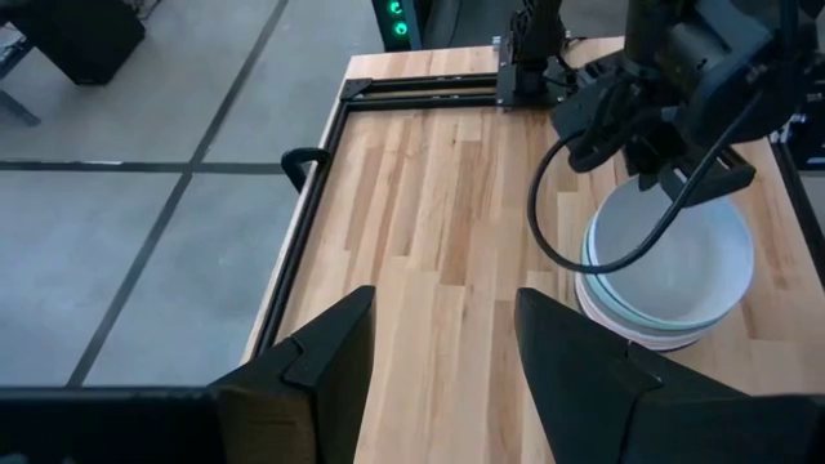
[request] In gripper-forward terms, how far away is the white bowl at (683, 285) from the tips?
[reply] 30.2 cm
[request] Could you work out how far sideways the hand must move to line up with the white bowl at (683, 285)?
[reply] right: 27.6 cm
